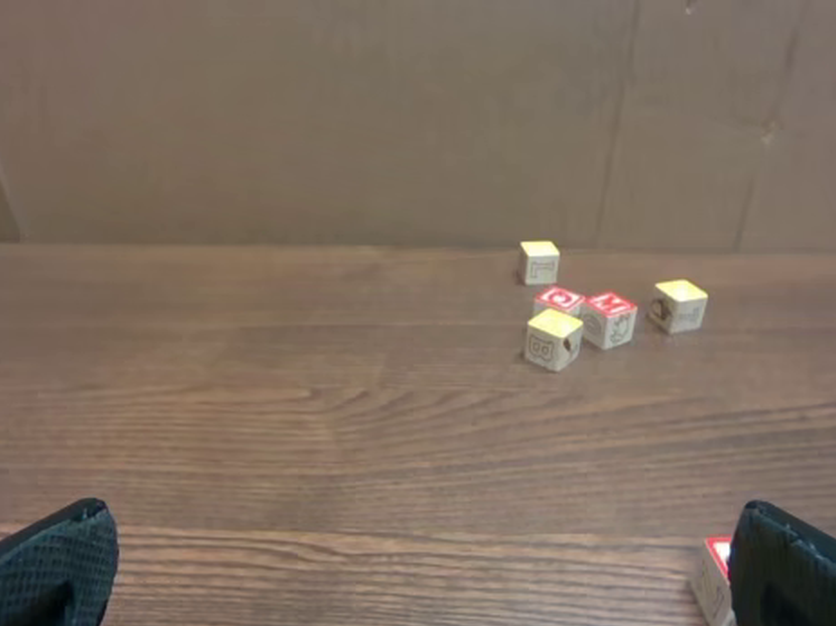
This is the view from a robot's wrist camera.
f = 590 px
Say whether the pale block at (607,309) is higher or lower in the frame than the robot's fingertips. higher
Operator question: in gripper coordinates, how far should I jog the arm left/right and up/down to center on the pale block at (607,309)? right by 0.143 m and down by 0.109 m
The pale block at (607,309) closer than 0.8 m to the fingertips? yep
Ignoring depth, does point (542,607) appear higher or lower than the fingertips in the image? lower
